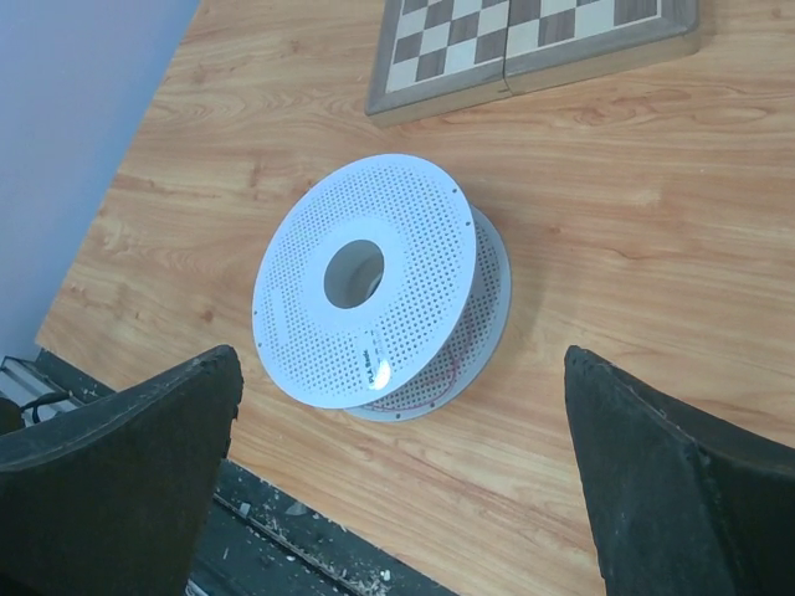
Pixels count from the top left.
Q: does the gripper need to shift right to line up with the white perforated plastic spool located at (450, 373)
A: yep
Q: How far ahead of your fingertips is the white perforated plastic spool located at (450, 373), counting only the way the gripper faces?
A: 4.3 inches
